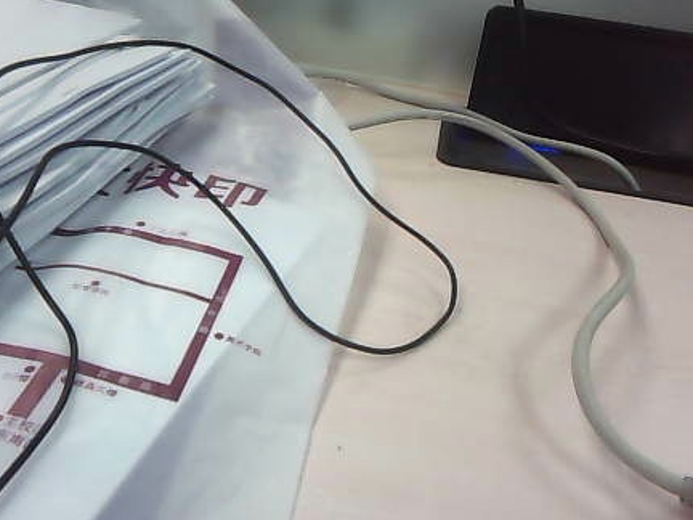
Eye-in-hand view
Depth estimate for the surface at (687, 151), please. Somewhere near 57.1 cm.
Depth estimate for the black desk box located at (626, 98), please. Somewhere near 57.3 cm.
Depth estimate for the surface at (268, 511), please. Somewhere near 25.6 cm.
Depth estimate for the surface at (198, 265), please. Somewhere near 32.9 cm.
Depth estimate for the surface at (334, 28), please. Somewhere near 63.1 cm.
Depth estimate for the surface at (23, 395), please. Somewhere near 25.1 cm.
